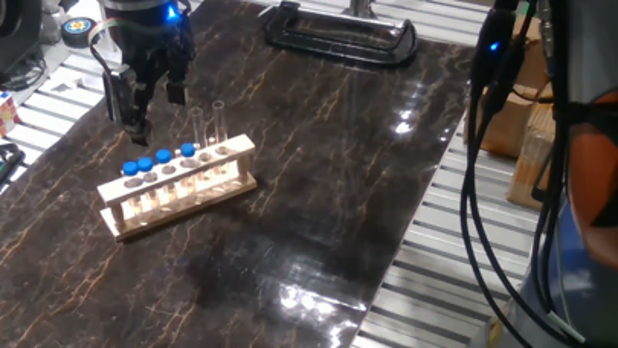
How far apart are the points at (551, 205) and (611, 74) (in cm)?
11.8
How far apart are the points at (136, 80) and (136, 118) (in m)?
0.041
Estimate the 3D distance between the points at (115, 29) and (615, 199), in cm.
49.6
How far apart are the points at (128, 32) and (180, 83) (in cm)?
13.3
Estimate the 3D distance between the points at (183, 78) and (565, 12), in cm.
46.3
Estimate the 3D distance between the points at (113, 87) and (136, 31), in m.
0.062
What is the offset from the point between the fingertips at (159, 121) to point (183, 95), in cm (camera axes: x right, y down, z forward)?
2.8, -3.4, 1.3
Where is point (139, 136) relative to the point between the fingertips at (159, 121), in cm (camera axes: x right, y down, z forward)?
-1.7, 2.6, -4.2
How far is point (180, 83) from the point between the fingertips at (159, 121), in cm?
5.2
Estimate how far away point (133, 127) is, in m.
0.780
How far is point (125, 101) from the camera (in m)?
0.737
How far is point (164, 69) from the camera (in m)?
0.787
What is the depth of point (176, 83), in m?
0.841
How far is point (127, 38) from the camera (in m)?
0.718
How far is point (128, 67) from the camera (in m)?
0.736
